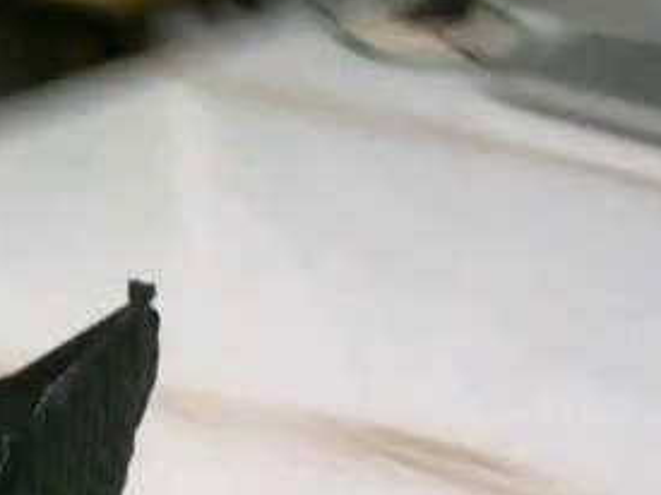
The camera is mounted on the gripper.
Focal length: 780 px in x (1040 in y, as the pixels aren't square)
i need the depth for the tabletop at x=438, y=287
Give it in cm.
Depth: 43 centimeters.
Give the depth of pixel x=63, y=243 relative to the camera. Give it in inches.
19 inches, roughly.
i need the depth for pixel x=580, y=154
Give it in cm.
About 56 centimeters.
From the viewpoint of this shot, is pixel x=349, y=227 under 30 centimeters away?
nope
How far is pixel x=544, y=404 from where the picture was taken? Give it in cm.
Somewhere near 35 centimeters.
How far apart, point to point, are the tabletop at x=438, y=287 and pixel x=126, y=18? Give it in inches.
Estimated: 38 inches.
